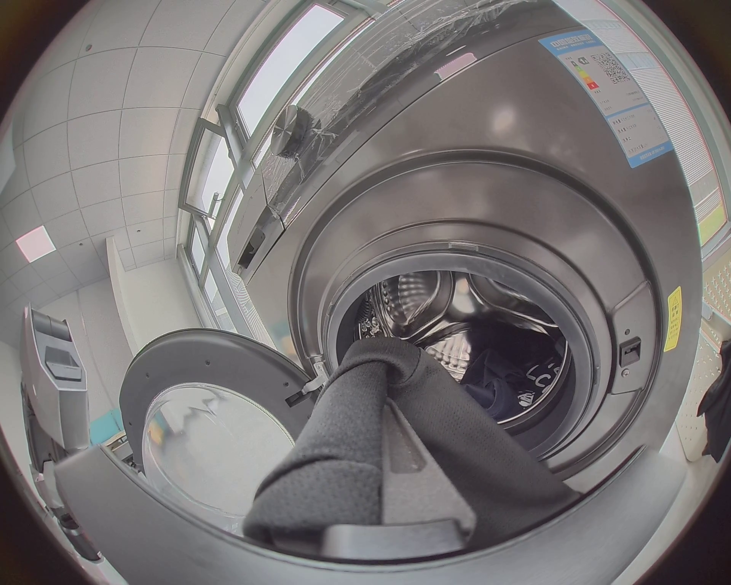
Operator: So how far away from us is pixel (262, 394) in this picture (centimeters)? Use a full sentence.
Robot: Seen from the camera, pixel (262, 394) lies at a depth of 26.0 cm.
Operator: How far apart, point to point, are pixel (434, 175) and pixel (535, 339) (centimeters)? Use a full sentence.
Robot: The real-world distance between pixel (434, 175) and pixel (535, 339) is approximately 43.5 cm.
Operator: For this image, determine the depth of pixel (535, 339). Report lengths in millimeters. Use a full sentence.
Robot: The distance between the lens and pixel (535, 339) is 348 mm.
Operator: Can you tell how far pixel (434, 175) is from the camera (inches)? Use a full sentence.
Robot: The estimated depth of pixel (434, 175) from the camera is 5.1 in.
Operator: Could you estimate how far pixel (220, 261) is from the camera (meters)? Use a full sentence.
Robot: In camera coordinates, pixel (220, 261) has a depth of 2.300 m.
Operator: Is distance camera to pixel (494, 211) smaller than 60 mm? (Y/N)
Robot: N
